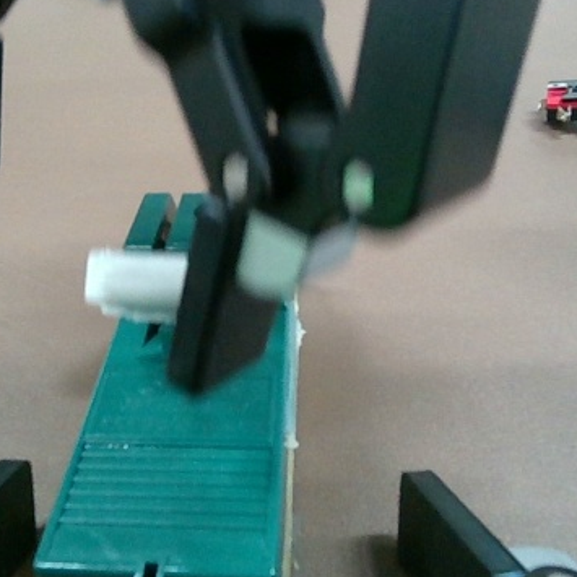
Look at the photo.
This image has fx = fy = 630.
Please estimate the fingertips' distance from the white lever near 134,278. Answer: 0.066 m
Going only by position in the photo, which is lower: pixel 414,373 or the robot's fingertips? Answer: the robot's fingertips
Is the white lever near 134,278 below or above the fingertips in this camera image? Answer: above
